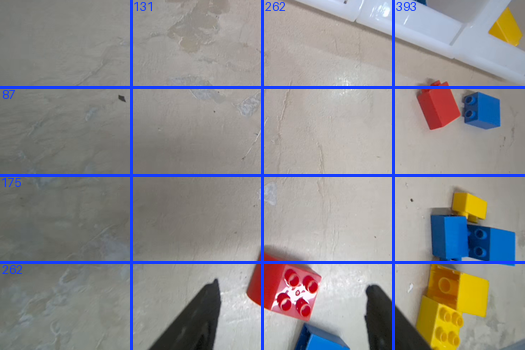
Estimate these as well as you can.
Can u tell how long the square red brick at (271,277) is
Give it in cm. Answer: 5.1
